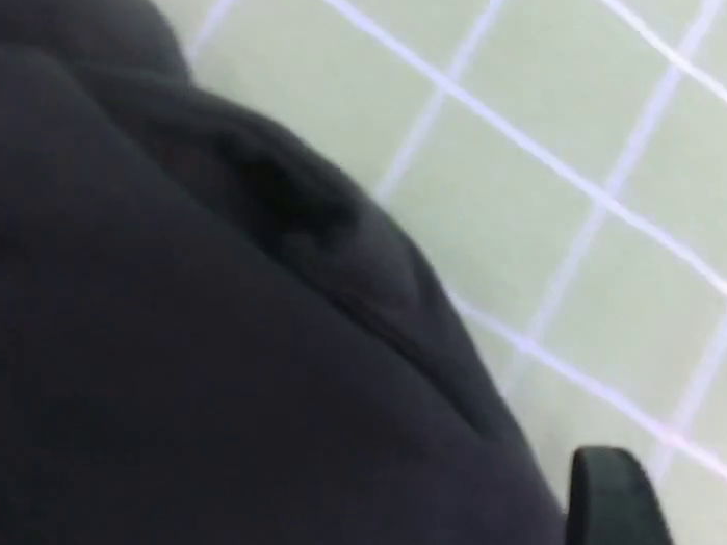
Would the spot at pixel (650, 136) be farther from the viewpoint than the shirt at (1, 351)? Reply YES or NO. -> YES.
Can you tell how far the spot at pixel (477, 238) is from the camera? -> Roughly 20.6 centimeters.
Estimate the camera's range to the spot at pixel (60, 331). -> Roughly 17.3 centimeters.
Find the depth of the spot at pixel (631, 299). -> Roughly 22.0 centimeters.
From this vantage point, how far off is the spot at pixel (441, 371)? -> Roughly 19.8 centimeters.
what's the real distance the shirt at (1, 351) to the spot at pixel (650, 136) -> Roughly 14.7 centimeters.
